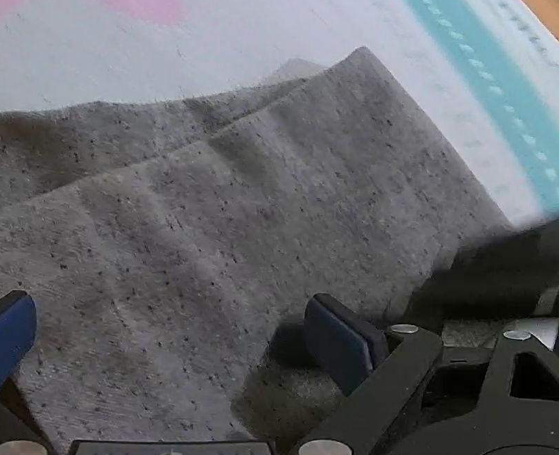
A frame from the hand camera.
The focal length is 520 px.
Distance of pixel <232, 31> from the lens?
The distance between the lens and pixel <232, 31> is 29.0 centimeters.

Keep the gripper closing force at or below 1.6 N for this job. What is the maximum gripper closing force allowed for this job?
The maximum closing force allowed is 1.6 N.

Next, the distance between the spot at <148, 204> and pixel <548, 206>.
Measured point to point, the spot at <148, 204> and pixel <548, 206> are 28.2 centimeters apart.

What's the depth to the spot at <148, 204>?
In camera coordinates, the spot at <148, 204> has a depth of 18.3 centimeters.

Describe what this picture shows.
A speckled grey cloth lies folded on a white surface with a teal stripe, with parts of a dark gripper with blue pads in the foreground.

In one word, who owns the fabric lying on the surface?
Unknown

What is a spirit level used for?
It is used to check whether a surface is perfectly horizontal or vertical.

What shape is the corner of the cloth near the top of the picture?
It is a pointed corner.

